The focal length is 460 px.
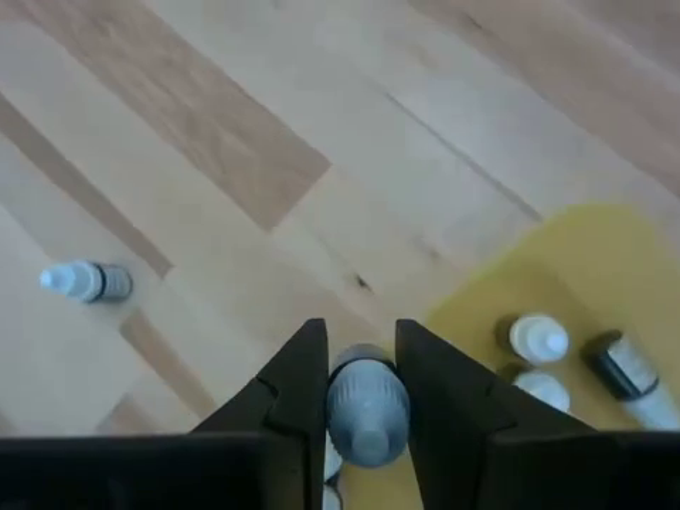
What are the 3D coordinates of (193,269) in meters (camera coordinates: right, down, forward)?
(-0.073, 0.007, 0.226)

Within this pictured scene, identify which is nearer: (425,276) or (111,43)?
(425,276)

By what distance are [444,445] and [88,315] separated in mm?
213

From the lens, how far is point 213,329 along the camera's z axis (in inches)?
8.71

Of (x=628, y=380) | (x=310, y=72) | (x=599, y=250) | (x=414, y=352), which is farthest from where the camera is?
(x=310, y=72)

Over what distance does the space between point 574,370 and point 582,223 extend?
0.213ft

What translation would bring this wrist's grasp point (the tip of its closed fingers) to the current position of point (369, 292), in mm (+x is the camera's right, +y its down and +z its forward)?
(9, -2, 107)

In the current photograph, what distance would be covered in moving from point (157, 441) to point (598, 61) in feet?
0.820

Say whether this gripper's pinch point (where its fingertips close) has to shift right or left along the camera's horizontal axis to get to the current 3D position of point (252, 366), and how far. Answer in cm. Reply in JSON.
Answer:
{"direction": "left", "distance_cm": 4.6}

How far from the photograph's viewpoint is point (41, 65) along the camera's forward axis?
0.249 meters

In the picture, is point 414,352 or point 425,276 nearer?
point 414,352

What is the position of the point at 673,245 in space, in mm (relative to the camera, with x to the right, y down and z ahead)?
(145, -4, 206)

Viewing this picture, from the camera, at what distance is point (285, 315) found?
219mm

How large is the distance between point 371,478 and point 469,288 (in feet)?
0.315

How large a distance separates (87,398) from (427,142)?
0.690ft

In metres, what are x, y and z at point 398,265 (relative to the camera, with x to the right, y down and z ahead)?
(0.027, 0.005, 0.216)

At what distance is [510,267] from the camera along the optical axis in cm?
21.1

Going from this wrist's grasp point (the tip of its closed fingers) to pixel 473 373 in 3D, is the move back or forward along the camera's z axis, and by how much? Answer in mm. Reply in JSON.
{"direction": "back", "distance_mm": 32}

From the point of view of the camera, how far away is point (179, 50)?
0.791 ft

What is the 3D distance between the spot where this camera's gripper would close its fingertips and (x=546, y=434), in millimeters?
55

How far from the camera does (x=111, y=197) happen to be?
0.771ft

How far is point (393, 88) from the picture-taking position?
0.227 meters

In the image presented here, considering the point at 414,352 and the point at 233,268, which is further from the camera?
the point at 233,268

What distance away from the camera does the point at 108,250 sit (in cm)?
23.2

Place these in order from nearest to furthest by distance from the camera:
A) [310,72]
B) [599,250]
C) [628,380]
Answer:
[628,380] → [599,250] → [310,72]

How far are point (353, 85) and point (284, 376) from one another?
0.612ft

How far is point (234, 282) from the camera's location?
0.223 m
